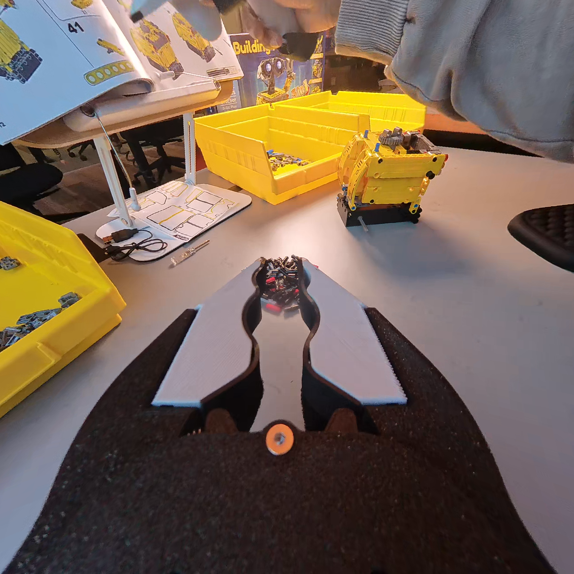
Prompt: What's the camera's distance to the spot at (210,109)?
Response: Looks like 22.0in.

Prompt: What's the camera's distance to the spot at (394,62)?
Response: Looks like 8.4in.

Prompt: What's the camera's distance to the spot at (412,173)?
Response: Looks like 11.6in.

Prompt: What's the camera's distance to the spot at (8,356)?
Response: Looks like 6.7in.

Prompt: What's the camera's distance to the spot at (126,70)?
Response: Looks like 8.9in.

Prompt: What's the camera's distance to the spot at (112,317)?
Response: Looks like 8.9in.

